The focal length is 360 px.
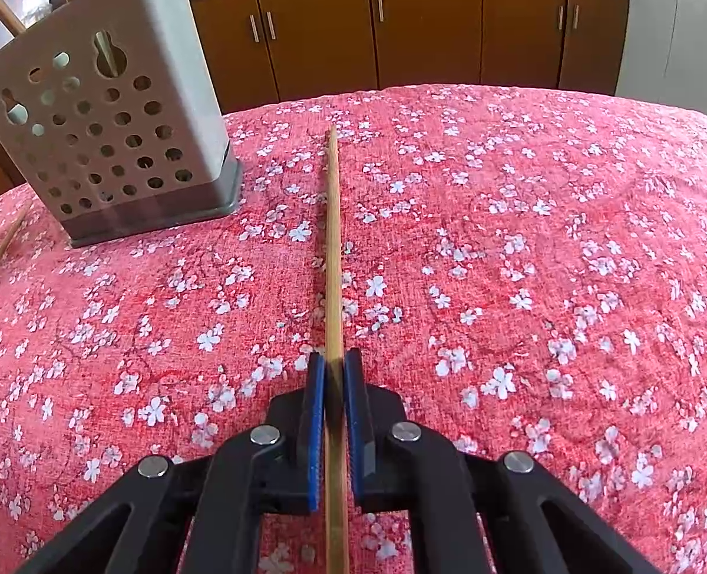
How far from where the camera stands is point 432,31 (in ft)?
3.44

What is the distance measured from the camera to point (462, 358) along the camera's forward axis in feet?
0.42

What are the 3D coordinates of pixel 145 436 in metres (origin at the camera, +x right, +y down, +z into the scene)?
(-0.079, 0.059, 0.116)

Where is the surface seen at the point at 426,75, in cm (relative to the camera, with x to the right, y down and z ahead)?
(28.7, -79.8, 119.6)

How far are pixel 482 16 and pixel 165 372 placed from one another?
4.749ft

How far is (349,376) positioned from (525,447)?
0.07 metres

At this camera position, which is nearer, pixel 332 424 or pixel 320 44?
pixel 332 424

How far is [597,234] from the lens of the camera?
0.16m

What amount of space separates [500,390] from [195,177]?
0.17 meters

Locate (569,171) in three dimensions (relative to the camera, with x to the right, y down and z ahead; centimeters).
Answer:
(14.1, -7.3, 19.7)

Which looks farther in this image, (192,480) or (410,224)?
(410,224)

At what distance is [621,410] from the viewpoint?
10.3cm

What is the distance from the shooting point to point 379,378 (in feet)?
0.42

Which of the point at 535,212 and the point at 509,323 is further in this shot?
the point at 535,212

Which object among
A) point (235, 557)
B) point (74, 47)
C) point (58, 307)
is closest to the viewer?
point (235, 557)

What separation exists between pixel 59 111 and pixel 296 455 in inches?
7.39

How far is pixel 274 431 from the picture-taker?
0.08m

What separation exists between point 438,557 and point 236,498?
3.8 cm

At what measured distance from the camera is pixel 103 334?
14.6 cm

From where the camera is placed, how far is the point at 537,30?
3.353 ft

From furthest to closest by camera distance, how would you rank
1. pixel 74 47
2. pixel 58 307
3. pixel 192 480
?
1. pixel 58 307
2. pixel 74 47
3. pixel 192 480

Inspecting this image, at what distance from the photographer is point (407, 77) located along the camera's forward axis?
1200 millimetres

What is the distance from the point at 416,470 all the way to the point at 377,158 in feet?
0.61
